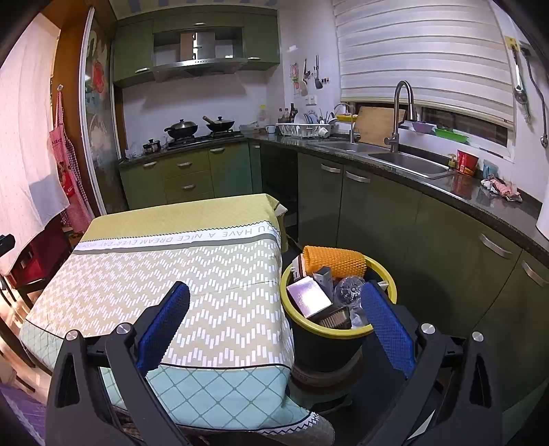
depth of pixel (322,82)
~5.0 ft

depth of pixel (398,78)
~3.1 ft

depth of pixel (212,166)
~6.1 ft

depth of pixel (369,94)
~4.0 ft

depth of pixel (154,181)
~5.5 ft

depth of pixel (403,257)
~2.3 ft

